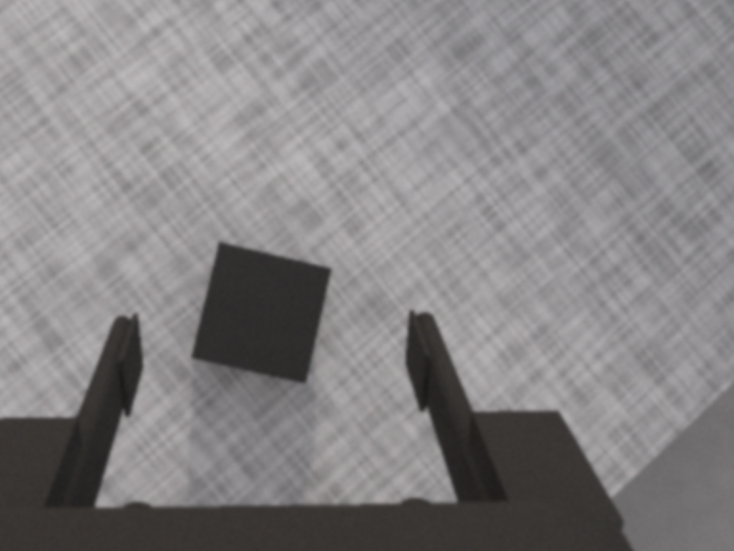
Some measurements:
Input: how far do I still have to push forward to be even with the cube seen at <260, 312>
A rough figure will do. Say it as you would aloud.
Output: four inches
